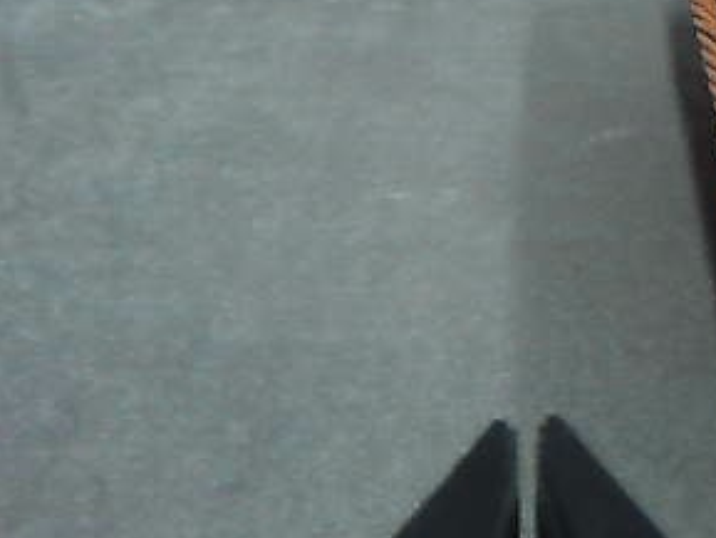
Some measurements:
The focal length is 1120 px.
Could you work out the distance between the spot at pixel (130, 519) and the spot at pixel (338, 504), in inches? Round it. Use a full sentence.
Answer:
The straight-line distance between the spot at pixel (130, 519) and the spot at pixel (338, 504) is 2 inches.
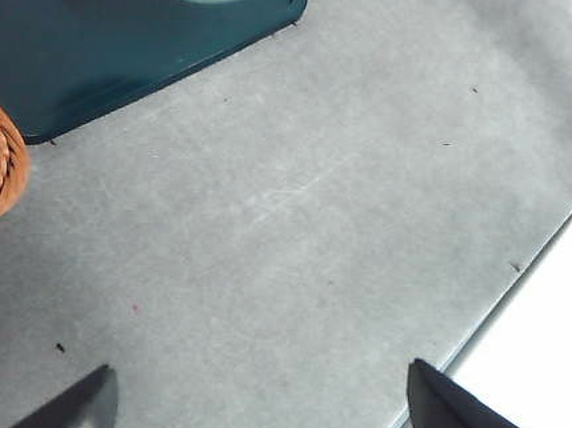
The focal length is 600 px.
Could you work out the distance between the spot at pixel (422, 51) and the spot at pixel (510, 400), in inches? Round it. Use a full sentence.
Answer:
The straight-line distance between the spot at pixel (422, 51) and the spot at pixel (510, 400) is 11 inches.
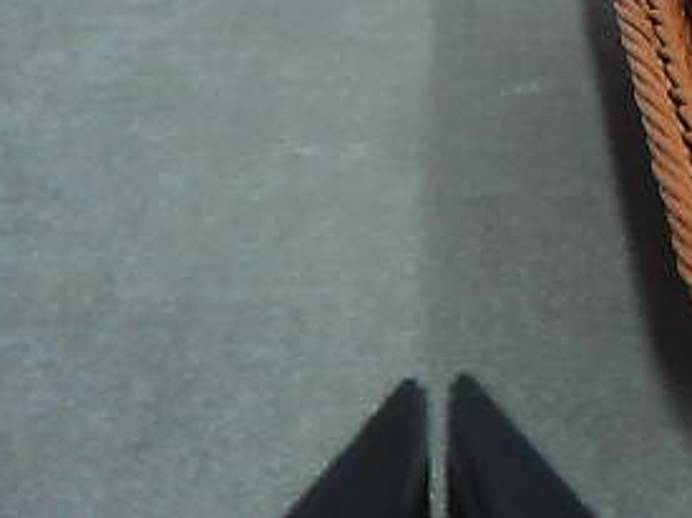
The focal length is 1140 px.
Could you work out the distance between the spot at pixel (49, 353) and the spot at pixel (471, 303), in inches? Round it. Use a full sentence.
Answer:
The straight-line distance between the spot at pixel (49, 353) and the spot at pixel (471, 303) is 4 inches.
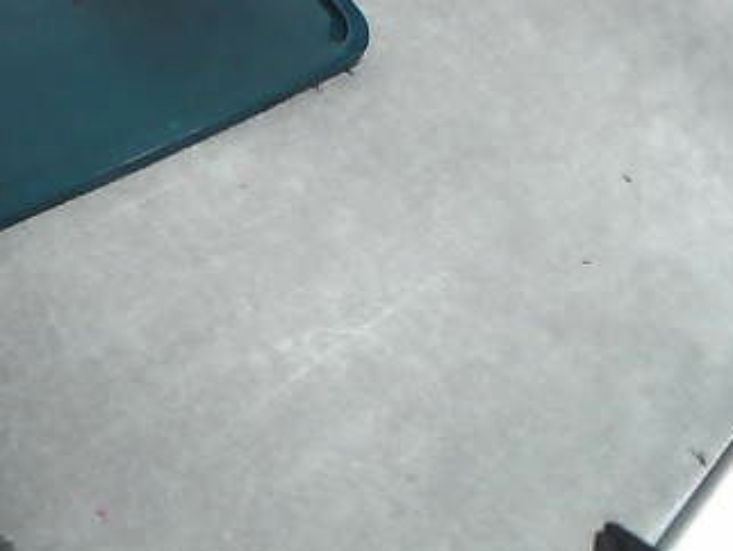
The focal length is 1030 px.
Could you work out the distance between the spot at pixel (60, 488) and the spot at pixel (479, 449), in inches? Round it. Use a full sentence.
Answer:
The straight-line distance between the spot at pixel (60, 488) and the spot at pixel (479, 449) is 7 inches.
